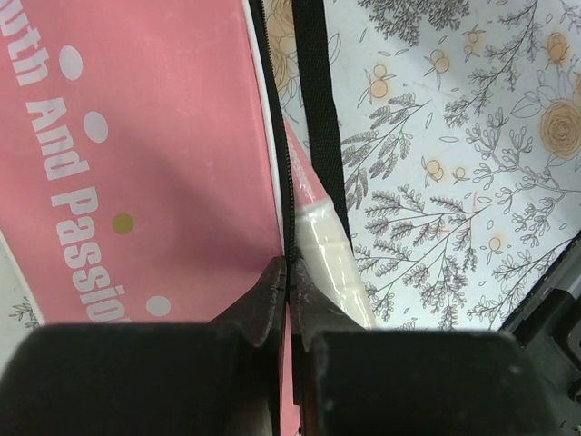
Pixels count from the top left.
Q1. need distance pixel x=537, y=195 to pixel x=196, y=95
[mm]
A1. approx. 235 mm

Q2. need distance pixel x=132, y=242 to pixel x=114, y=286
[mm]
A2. approx. 24 mm

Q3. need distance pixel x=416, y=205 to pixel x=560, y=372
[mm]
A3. approx. 167 mm

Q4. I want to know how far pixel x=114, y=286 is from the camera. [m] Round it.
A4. approx. 0.17 m

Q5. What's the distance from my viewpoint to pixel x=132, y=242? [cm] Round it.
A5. approx. 17 cm

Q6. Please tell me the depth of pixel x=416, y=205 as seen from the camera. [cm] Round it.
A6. approx. 22 cm

